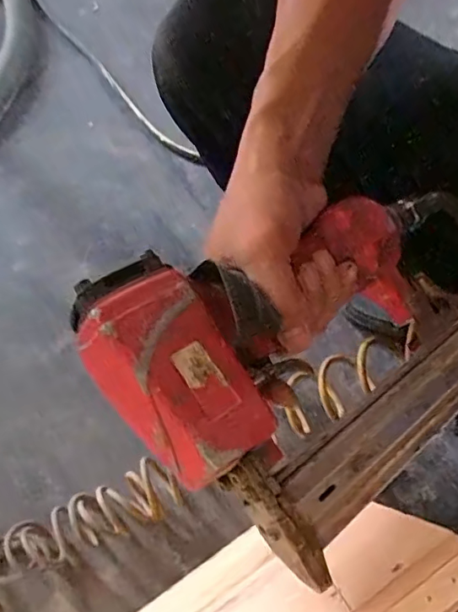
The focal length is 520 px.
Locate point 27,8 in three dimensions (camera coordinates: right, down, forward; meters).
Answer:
(-0.331, -0.486, 0.886)

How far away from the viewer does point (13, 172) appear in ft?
2.561

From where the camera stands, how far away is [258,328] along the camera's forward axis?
0.256 m

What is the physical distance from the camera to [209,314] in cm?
24.8

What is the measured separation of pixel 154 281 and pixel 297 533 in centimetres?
13.1

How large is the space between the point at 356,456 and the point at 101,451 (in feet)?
1.742

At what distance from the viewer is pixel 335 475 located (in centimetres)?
24.8

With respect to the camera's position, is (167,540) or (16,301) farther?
(16,301)

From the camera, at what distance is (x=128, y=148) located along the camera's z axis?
81.7cm

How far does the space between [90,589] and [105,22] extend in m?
0.837

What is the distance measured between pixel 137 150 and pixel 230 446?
679 mm

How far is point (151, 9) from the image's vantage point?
0.884 metres

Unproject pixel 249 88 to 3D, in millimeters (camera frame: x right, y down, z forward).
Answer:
(18, -188, 464)

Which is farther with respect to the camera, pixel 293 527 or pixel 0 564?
pixel 0 564

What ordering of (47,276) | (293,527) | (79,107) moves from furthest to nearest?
(79,107) → (47,276) → (293,527)

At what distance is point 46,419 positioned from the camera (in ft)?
2.303

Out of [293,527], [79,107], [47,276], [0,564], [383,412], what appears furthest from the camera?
[79,107]

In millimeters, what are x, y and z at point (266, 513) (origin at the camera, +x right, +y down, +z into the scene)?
(17, 93, 230)

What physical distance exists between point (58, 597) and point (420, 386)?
0.566 m

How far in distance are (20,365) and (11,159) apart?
310 mm

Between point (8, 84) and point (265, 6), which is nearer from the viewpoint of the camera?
point (265, 6)

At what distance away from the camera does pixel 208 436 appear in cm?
22.2

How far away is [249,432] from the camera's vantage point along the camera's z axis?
23.1 cm
